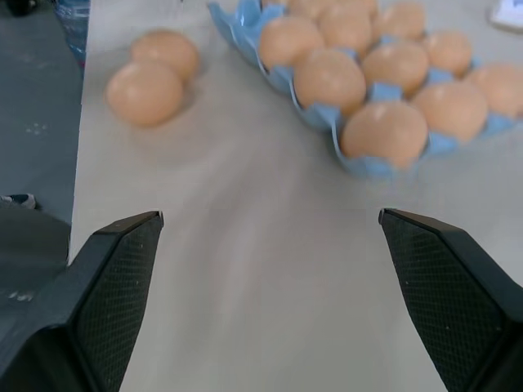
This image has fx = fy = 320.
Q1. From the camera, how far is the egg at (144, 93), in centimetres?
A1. 19.6 cm or so.

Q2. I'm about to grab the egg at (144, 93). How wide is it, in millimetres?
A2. About 46 mm, judging by the image.

